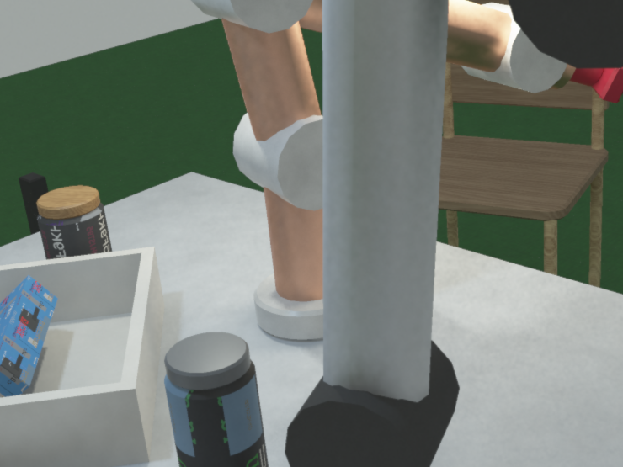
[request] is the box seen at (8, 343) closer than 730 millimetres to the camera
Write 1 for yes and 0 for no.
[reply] 0
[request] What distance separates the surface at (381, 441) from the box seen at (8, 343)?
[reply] approx. 458 millimetres
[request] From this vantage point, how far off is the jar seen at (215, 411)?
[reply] approx. 729 millimetres
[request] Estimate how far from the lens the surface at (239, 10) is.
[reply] approx. 880 millimetres
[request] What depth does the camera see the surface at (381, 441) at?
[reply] approx. 597 millimetres
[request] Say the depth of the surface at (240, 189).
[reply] approx. 1468 millimetres
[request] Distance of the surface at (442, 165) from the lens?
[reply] approx. 2371 millimetres
